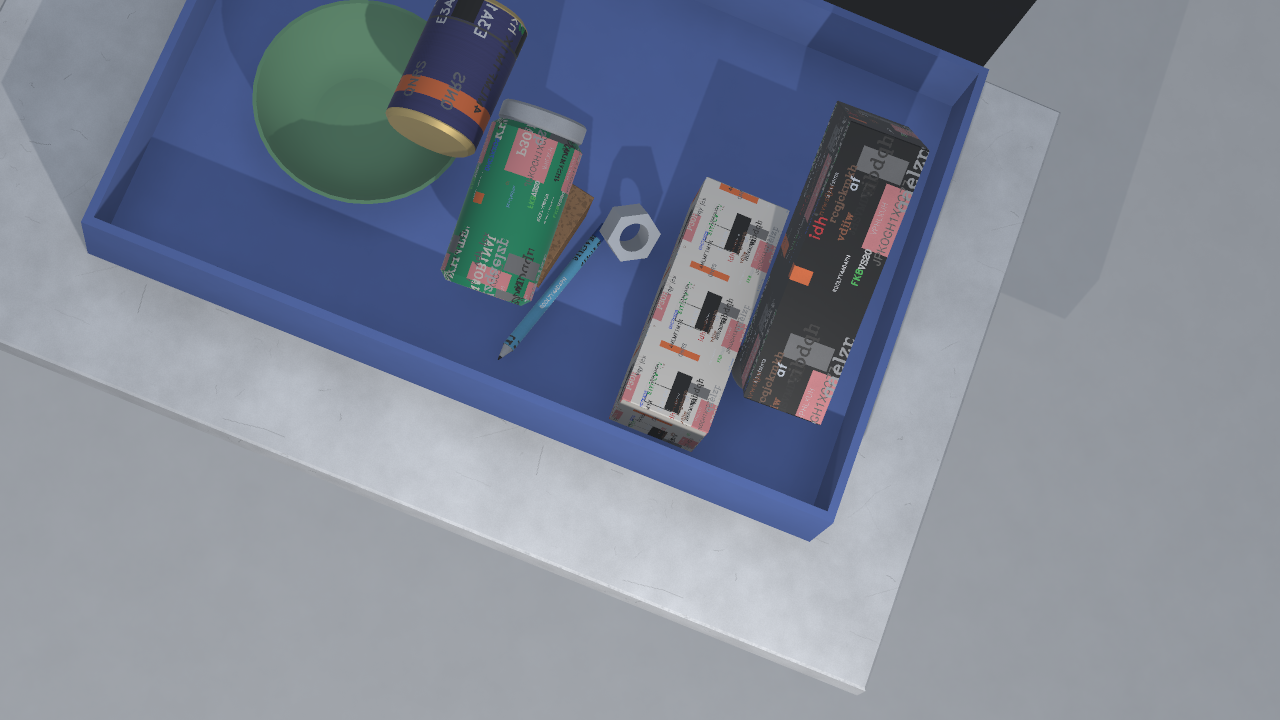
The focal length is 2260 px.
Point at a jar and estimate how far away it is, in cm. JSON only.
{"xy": [514, 202], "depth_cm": 166.7}
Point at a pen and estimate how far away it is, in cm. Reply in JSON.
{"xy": [552, 293], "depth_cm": 177.4}
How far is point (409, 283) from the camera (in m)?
1.767
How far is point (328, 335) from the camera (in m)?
1.709
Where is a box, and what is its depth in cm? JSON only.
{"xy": [699, 315], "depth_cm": 173.0}
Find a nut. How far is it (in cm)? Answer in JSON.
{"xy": [635, 244], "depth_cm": 179.2}
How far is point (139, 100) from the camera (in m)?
1.694
